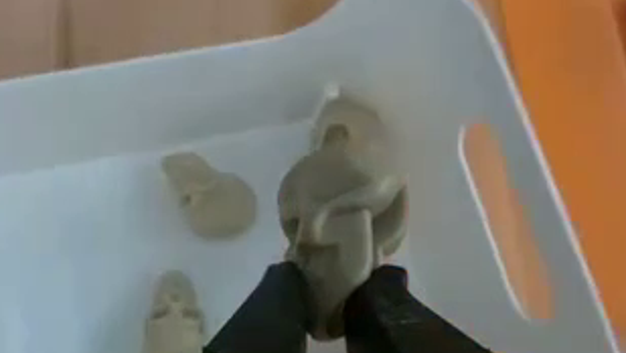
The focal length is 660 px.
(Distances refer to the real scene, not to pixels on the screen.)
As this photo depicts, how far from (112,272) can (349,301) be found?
0.132 meters

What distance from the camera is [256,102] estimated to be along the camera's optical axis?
0.713ft

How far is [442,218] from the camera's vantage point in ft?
0.687

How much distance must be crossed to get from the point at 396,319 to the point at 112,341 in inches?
5.63

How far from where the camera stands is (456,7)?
17.6cm

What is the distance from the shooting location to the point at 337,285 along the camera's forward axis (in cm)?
10.2

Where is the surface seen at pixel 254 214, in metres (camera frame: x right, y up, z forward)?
(-0.019, -0.012, 0.214)

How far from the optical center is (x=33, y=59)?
234mm

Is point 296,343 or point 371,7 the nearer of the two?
point 296,343

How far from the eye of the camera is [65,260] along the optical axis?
20.9 cm

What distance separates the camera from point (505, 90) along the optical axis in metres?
0.172

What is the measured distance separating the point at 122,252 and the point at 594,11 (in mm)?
220

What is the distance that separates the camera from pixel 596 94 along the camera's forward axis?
275 millimetres

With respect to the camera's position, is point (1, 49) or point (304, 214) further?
point (1, 49)

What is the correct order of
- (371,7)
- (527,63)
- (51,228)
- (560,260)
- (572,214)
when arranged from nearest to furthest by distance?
(560,260) → (371,7) → (51,228) → (572,214) → (527,63)

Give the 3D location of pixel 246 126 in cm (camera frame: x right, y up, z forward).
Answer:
(-2.3, 1.7, 22.9)

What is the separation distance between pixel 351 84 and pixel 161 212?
0.076 meters

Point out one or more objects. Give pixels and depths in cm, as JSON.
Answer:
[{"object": "beige skull", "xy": [337, 222], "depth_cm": 10.5}, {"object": "white tray", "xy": [554, 319], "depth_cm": 16.5}]
